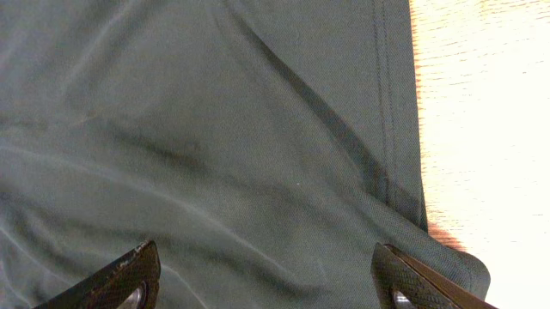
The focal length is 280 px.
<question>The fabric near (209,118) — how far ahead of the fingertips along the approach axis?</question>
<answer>119 millimeters.</answer>
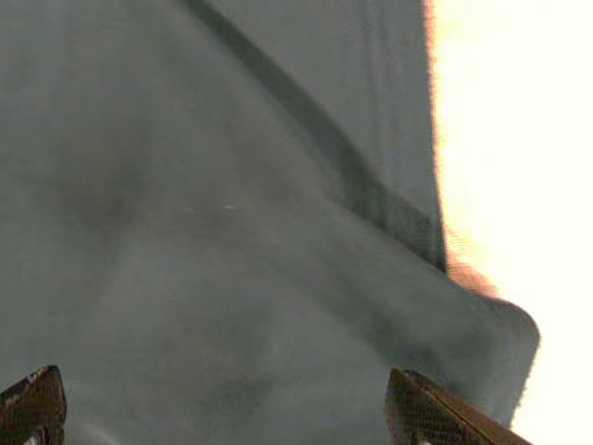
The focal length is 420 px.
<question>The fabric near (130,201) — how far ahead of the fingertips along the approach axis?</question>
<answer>101 millimeters.</answer>
